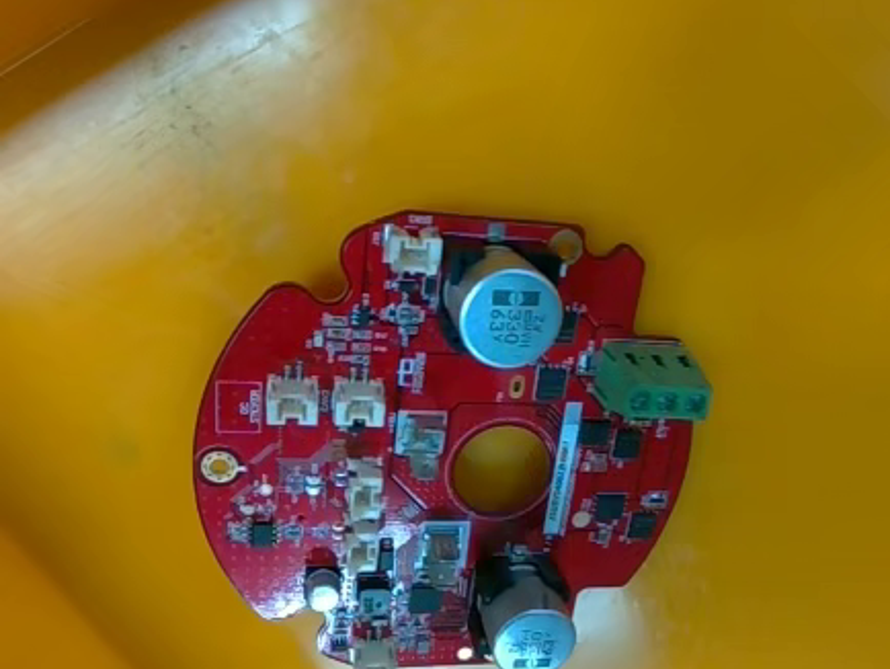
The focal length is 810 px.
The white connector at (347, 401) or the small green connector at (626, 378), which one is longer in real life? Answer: the small green connector
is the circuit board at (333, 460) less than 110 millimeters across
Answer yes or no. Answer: yes
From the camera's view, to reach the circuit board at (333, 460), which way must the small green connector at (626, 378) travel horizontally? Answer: left
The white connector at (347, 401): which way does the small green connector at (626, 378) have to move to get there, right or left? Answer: left
